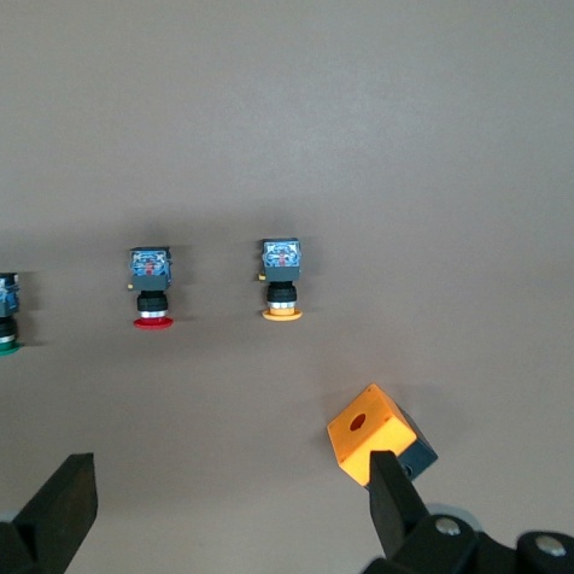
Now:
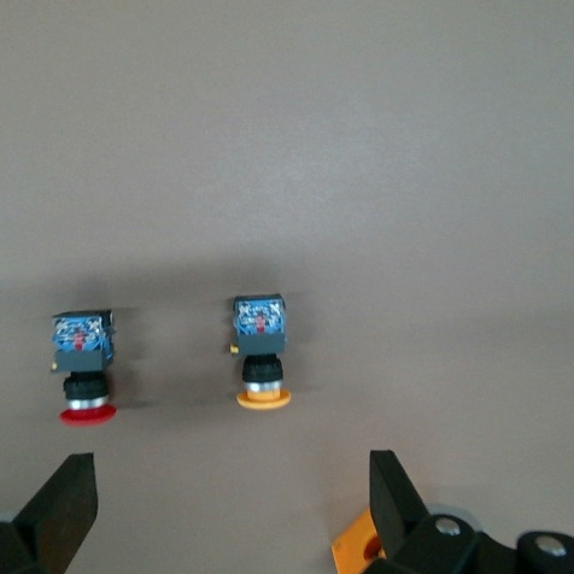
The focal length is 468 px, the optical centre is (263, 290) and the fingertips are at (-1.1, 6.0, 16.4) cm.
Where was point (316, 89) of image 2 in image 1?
[329, 81]
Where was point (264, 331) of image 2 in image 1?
[284, 264]
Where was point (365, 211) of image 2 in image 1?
[363, 177]
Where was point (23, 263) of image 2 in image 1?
[105, 210]
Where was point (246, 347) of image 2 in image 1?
[271, 276]
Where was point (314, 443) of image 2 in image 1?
[317, 349]
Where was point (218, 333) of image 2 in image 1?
[250, 266]
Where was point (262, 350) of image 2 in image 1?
[282, 278]
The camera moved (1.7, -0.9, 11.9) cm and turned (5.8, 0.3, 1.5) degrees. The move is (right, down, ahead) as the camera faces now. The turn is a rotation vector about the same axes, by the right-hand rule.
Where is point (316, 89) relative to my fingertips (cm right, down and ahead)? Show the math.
In image 1: (329, 81)
Lens distortion: small
Corrected for the turn = (329, 81) rotated by (-5.8, -0.3, -1.5) degrees = (319, 134)
Disparity in y = 134 - 89 = 45 px
Pixels from centre = 134 - 290 = -156 px
Depth = (focal length · move down - pixels from centre · move ahead) / disparity = (468 · (-0.9) - (-156) · 11.9) / 45 = (-421.2 - (-1856.4)) / 45 = 1435.2 / 45 = 31.9 cm
Right of the camera = (x - centre x) · depth / focal length = (316 - 263) · 31.9 / 468 = 3.6 cm
Down from the camera = (y - centre y) · depth / focal length = (89 - 290) · 31.9 / 468 = -13.7 cm
Offset = (right, down, depth) - fingertips = (3.6, -13.7, 31.9) - (-1.1, 6.0, 16.4) = (4.7, -19.7, 15.5) cm
Would the fingertips close on that exact spot? no
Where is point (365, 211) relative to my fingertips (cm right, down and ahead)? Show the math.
In image 1: (363, 177)
Lens distortion: small, but the shift is too small to rely on once the turn is undone
Depth ≈ 34.0 cm
Right of the camera = (x - centre x) · depth / focal length = (365 - 263) · 34.0 / 468 = 7.4 cm
Down from the camera = (y - centre y) · depth / focal length = (211 - 290) · 34.0 / 468 = -5.7 cm
Offset = (right, down, depth) - fingertips = (7.4, -5.7, 34.0) - (-1.1, 6.0, 16.4) = (8.5, -11.7, 17.6) cm
Would the fingertips close on that exact spot? no
